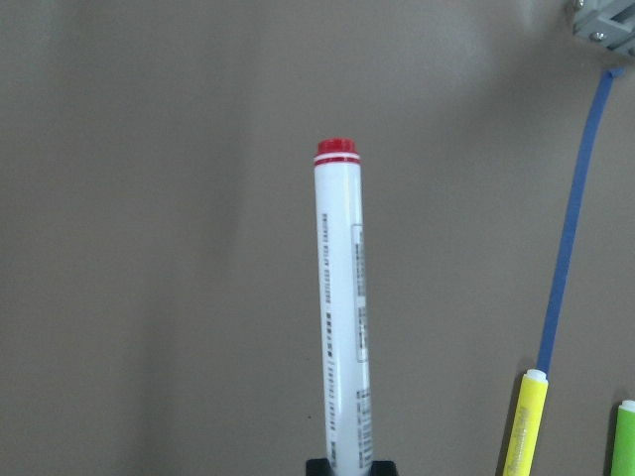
Prompt: Report the depth value at the spot at <90, 122>.
Response: 26.7cm

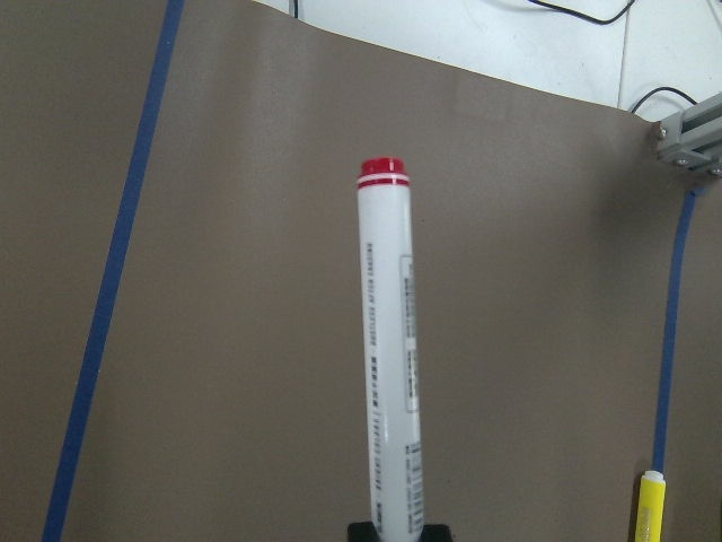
Prompt: Report the depth value at the spot at <122, 459>.
Response: 30.9cm

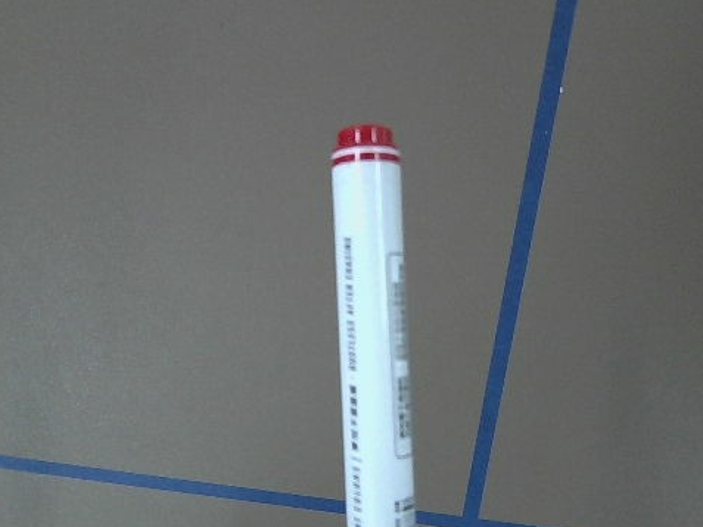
Prompt: Report the depth value at the spot at <187, 293>.
Response: 40.0cm

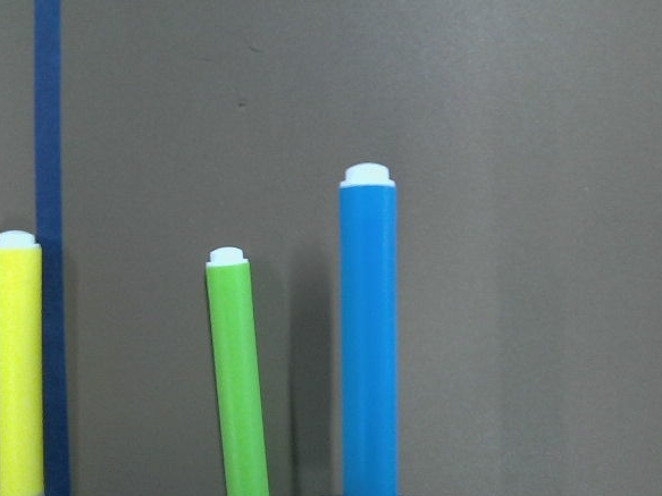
Prompt: Report the depth value at the spot at <6, 108>.
Response: 20.2cm

